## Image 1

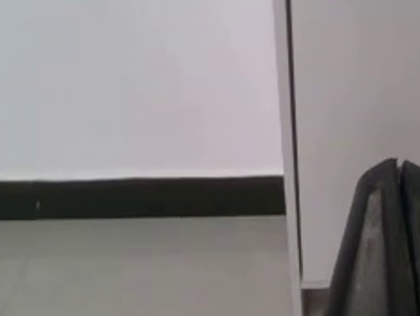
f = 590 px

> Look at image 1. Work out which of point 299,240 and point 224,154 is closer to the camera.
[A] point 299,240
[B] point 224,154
A
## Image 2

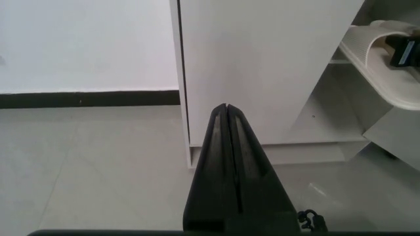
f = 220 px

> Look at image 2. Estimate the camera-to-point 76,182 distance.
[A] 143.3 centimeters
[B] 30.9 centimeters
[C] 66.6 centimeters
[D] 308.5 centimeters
C
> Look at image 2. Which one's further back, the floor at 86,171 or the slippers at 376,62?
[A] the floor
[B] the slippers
A
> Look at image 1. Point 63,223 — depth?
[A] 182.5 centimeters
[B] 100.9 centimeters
B
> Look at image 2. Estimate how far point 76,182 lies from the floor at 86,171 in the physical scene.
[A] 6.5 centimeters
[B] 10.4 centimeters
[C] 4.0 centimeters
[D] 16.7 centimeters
C
